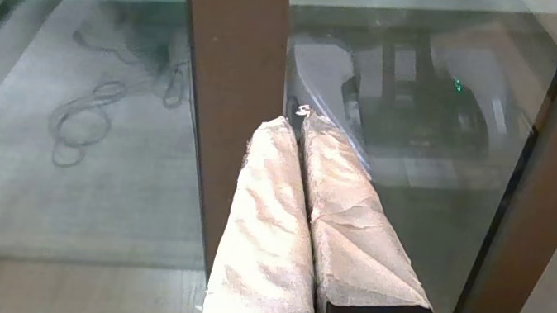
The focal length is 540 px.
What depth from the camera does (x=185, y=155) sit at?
2.003 ft

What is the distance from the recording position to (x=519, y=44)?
540 mm

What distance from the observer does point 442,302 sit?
85.2cm

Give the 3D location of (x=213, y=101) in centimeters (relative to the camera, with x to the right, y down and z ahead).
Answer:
(-6.3, -5.2, 51.4)

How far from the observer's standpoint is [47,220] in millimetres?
696

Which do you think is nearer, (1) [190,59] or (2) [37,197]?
(1) [190,59]

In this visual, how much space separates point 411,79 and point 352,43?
80 mm

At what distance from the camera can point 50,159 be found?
620 mm

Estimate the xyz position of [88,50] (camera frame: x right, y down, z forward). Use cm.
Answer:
(-18.8, -10.4, 51.7)

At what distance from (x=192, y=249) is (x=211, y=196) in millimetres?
163

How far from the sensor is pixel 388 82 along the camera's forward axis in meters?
0.569

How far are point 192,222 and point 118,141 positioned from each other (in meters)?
0.157

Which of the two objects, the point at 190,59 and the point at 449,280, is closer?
the point at 190,59

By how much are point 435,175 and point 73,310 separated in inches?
23.75

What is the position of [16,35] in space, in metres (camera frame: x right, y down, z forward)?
(-0.254, -0.117, 0.505)

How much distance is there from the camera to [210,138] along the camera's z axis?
0.545m

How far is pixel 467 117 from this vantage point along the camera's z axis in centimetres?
60.3

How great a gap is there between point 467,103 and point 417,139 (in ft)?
0.222

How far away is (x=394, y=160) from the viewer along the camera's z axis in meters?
0.644

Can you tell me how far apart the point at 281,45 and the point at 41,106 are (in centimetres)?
27.6

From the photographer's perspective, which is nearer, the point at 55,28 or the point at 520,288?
the point at 55,28
